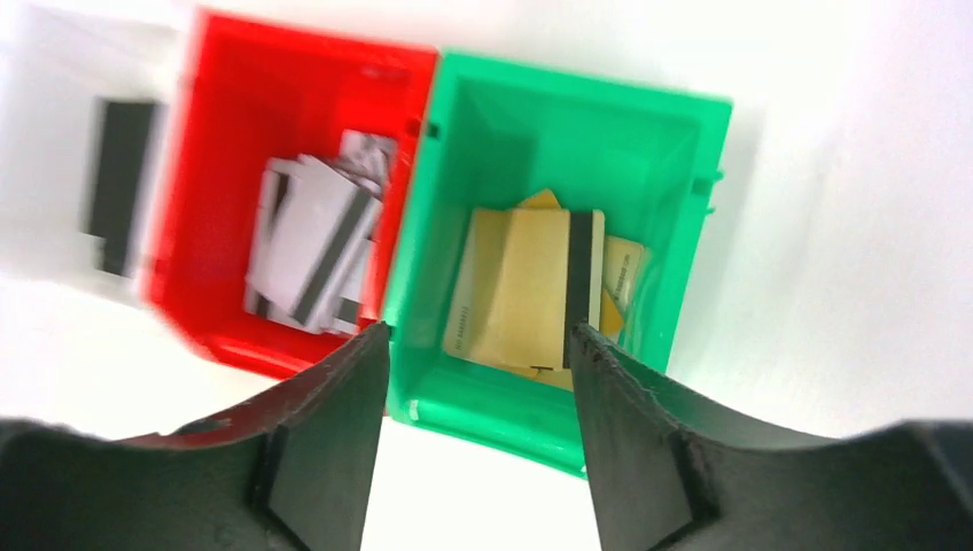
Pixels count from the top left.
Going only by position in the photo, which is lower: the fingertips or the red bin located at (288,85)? the fingertips
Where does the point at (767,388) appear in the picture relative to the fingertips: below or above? below
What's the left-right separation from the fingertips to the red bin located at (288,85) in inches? left: 4.1 inches
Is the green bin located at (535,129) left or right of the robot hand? right
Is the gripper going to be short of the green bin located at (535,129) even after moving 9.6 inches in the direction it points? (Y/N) N
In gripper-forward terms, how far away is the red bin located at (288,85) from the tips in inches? about 6.6 inches
